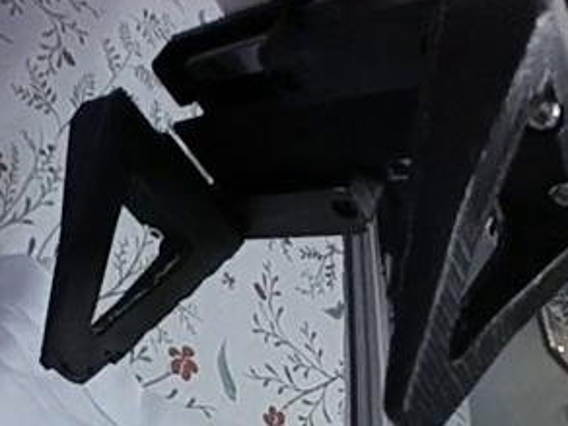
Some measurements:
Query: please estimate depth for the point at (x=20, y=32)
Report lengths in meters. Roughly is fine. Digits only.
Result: 0.32
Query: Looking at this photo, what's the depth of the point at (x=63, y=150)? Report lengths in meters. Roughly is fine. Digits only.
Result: 0.30
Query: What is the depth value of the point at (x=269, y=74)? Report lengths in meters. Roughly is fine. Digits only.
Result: 0.16
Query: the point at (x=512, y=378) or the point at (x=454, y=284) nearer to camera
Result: point at (x=454, y=284)
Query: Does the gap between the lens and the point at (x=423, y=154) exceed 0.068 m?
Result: Yes.
